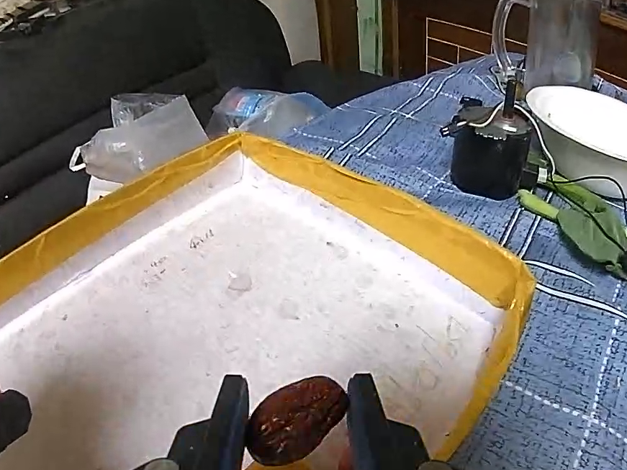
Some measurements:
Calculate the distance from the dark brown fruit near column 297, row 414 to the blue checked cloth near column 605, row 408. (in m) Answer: roughly 0.172 meters
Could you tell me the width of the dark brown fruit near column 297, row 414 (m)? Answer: roughly 0.019 meters
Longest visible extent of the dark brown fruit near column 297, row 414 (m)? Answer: roughly 0.031 meters
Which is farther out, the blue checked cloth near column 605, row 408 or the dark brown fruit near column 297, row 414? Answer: the blue checked cloth
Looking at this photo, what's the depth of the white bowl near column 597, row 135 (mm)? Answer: roughly 326 millimeters
